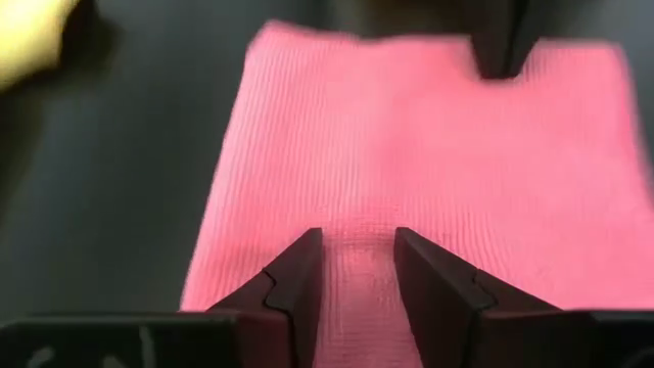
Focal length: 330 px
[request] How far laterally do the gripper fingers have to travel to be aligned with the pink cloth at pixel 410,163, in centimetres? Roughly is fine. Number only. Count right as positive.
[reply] +2
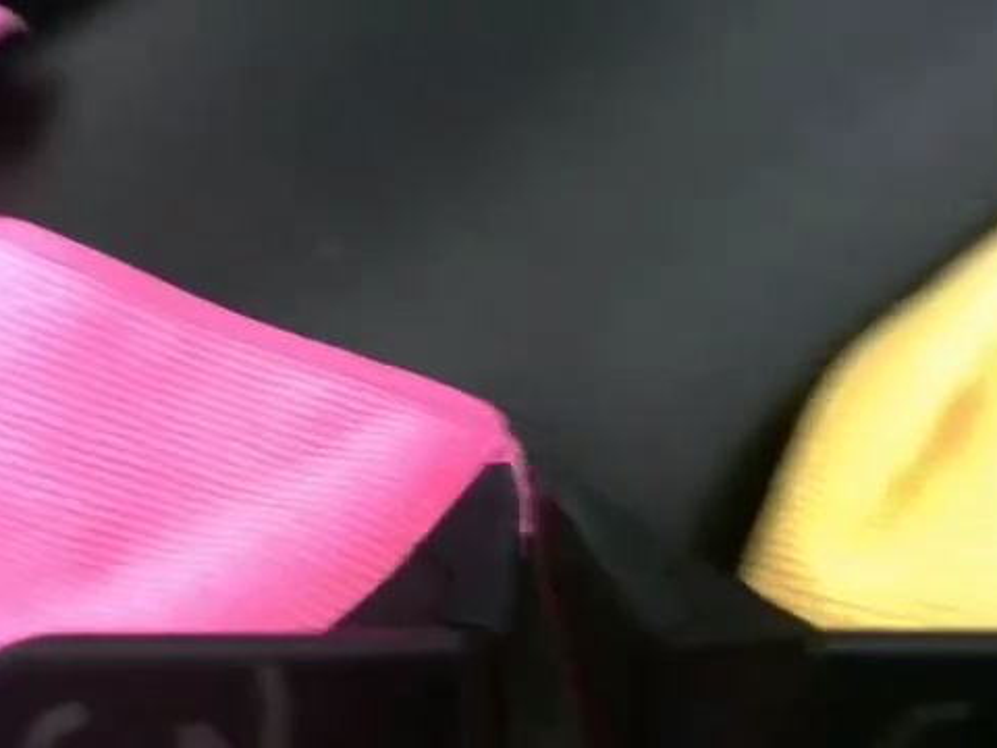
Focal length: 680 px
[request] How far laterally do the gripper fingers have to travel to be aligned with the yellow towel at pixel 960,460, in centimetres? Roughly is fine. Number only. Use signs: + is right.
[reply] +6
